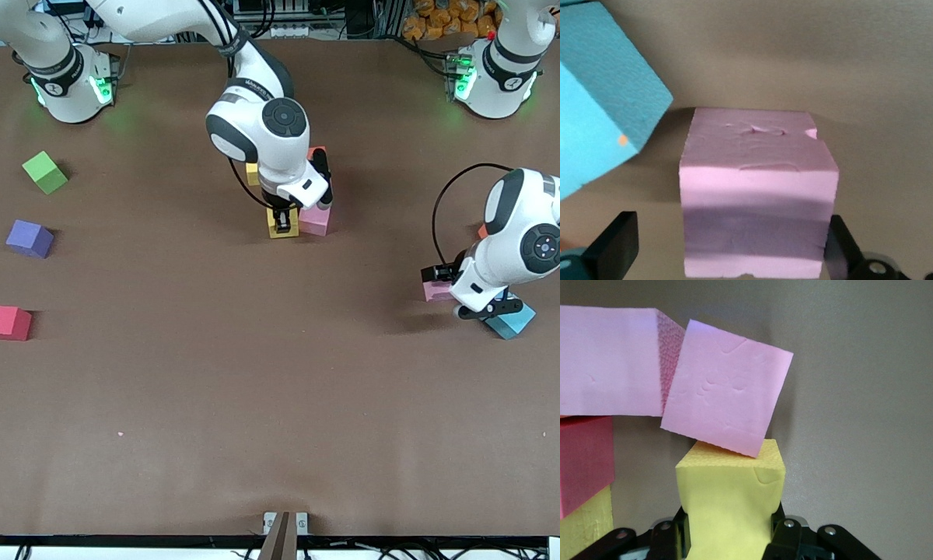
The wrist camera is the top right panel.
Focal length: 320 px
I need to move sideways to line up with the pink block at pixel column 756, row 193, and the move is 1.3 cm to the right.
